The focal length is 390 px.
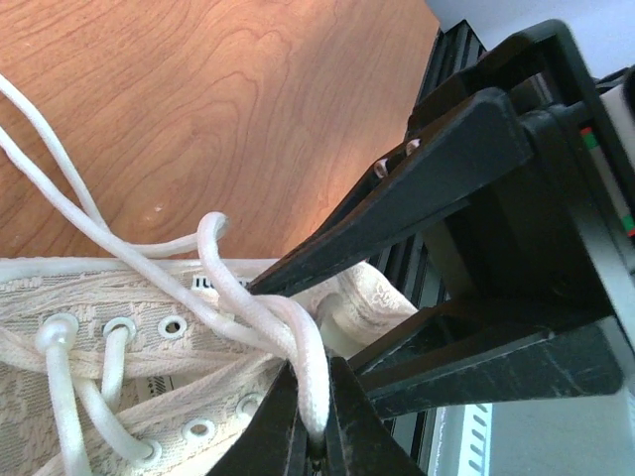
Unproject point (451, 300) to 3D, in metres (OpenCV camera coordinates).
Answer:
(0.052, 0.023, 0.145)

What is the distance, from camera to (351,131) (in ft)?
1.019

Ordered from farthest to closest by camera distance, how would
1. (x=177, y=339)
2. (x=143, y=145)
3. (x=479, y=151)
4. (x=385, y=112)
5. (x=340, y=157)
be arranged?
(x=385, y=112)
(x=340, y=157)
(x=143, y=145)
(x=177, y=339)
(x=479, y=151)

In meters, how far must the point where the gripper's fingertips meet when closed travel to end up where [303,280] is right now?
0.025

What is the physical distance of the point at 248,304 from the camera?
104mm

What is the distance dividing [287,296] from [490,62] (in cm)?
8.6

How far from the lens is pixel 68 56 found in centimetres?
18.5

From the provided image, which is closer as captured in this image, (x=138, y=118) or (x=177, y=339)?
(x=177, y=339)

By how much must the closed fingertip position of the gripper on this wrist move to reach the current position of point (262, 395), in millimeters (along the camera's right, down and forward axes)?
(-17, 15, 27)

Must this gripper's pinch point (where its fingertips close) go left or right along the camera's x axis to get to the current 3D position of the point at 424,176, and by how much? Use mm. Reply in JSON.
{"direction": "right", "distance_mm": 25}

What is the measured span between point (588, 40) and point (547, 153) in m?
0.587

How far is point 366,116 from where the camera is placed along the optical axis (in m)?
0.330

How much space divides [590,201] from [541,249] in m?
0.017

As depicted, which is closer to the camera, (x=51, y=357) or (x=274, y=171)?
(x=51, y=357)

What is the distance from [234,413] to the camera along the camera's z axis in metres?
0.119

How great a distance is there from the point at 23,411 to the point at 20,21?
0.170 m

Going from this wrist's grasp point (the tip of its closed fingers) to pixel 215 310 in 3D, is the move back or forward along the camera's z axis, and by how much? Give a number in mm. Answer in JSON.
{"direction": "forward", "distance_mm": 36}

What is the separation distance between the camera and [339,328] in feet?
0.592

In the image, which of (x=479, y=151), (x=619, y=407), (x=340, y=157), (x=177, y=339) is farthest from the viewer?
(x=619, y=407)

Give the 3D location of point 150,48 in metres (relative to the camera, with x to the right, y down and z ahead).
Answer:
(-0.091, -0.107, 0.215)

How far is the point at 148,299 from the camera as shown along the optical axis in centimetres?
12.7

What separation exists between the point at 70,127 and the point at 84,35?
54 mm

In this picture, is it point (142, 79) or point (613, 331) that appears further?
point (142, 79)

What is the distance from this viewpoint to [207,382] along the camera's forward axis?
116mm

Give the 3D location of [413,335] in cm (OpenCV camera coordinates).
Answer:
(3.3, 3.2, 13.0)

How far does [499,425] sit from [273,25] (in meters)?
0.367

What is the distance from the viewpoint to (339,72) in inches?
12.77
